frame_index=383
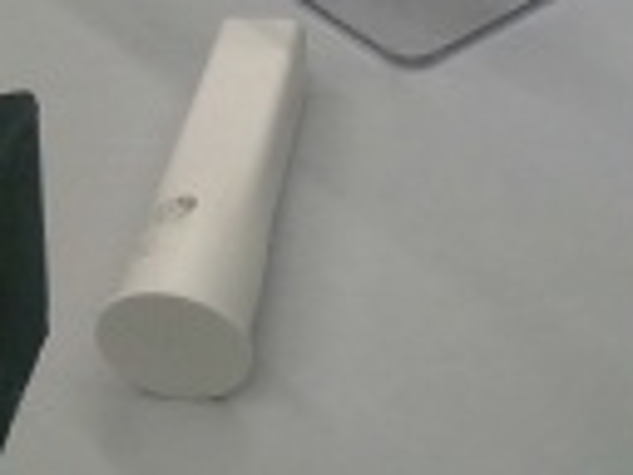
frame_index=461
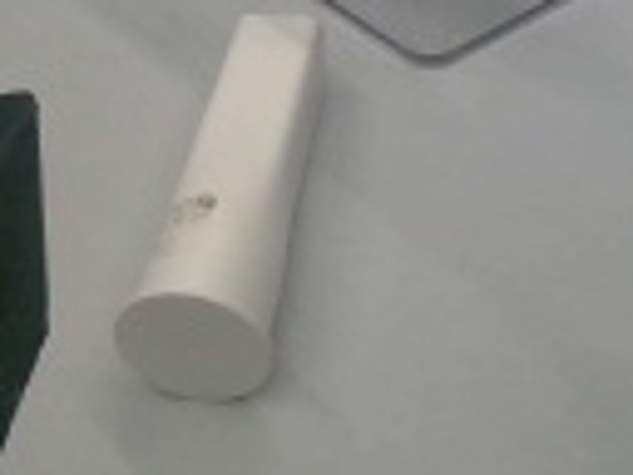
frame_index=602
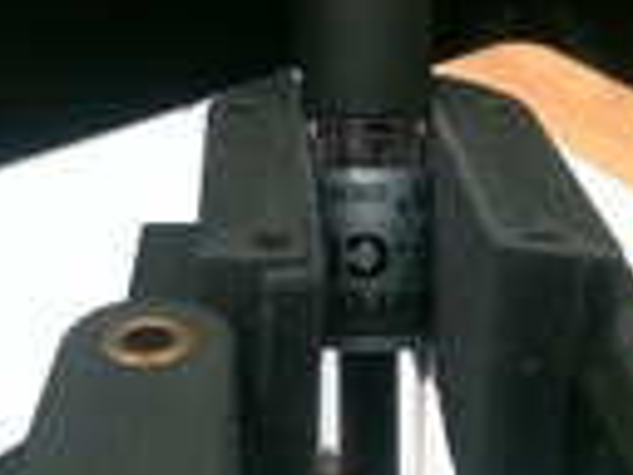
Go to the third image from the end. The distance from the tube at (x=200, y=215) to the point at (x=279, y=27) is 6 cm.
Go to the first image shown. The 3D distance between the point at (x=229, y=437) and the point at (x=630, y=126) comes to 11 cm.
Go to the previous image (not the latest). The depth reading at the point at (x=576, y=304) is 20 cm.
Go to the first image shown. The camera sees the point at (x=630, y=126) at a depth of 24 cm.
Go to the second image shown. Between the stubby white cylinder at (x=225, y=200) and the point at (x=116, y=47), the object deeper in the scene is the point at (x=116, y=47).
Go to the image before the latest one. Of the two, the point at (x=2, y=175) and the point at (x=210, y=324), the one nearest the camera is the point at (x=2, y=175).
